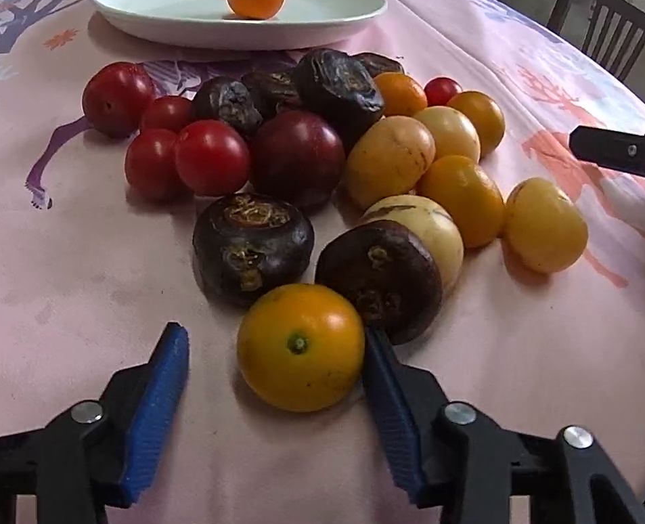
### Measured from the camera, is the point at (560,369) farther than the point at (4,336)? Write 1 for yes and 0 for no.
1

### Give an estimate of the distance between the point at (4,336) and the point at (402,345). Answer in a sentence.
The vector from the point at (4,336) to the point at (402,345) has a length of 14 centimetres.

### how far away is the point at (422,54) from the point at (374,208)
Answer in a sentence.
The 3D distance between the point at (374,208) and the point at (422,54) comes to 24 centimetres.

### Is it the point at (422,54) or the point at (374,208) that's closer to the camera? Answer in a sentence.
Weighing the point at (422,54) against the point at (374,208) for camera distance, the nearer is the point at (374,208).

### Pick the nearer of the point at (583,59) and the point at (294,277). Answer in a sentence.
Of the point at (583,59) and the point at (294,277), nearest the camera position is the point at (294,277).

### The point at (402,345) is how far from the camera? Answer in a sentence.
The depth of the point at (402,345) is 14 centimetres.

### what's the real distance the point at (560,369) to the point at (294,277)
Answer in a sentence.
A string stretched from the point at (560,369) to the point at (294,277) would measure 11 centimetres.

